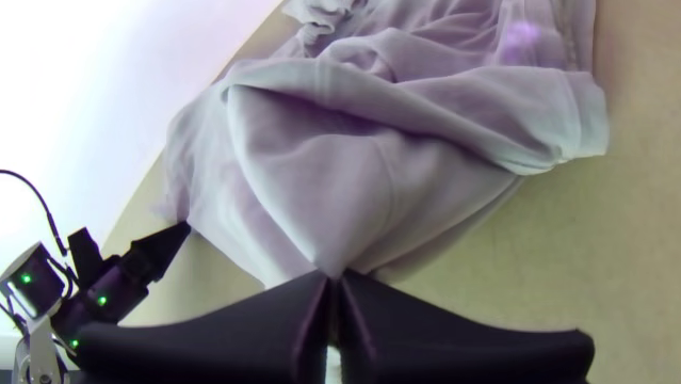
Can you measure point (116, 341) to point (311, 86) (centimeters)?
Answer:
Around 10.6 cm, point to point.
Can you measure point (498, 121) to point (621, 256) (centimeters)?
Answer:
Around 12.3 cm, point to point.
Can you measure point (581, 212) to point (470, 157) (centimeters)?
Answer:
Around 10.5 cm, point to point.
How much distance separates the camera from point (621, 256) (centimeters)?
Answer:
Approximately 16.4 cm.
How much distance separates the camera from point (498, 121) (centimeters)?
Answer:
About 13.7 cm from the camera.
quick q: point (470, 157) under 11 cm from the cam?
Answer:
No.
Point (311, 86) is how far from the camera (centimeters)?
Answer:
About 12.5 cm.
